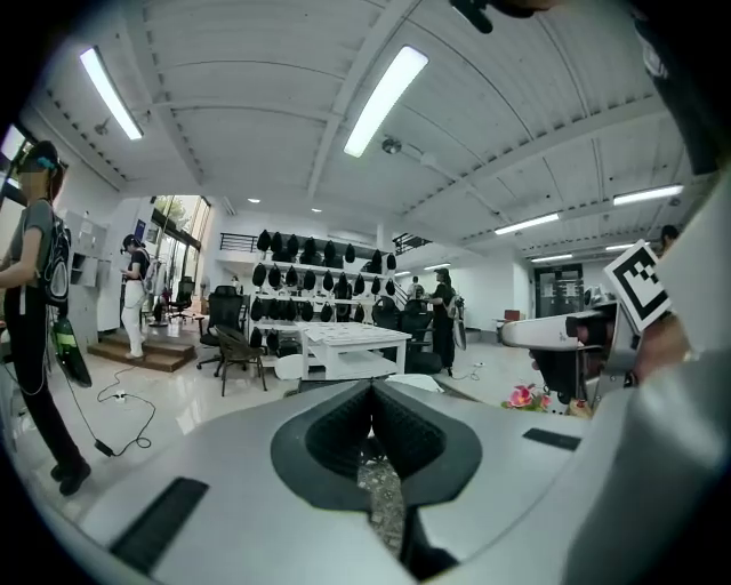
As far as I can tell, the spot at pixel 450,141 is 1.47 meters from the camera.
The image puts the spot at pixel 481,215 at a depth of 2.87 meters.
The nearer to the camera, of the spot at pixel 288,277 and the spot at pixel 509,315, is the spot at pixel 288,277.
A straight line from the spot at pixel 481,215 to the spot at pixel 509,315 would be 2.64 meters long.
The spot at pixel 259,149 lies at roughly 1.61 meters from the camera.
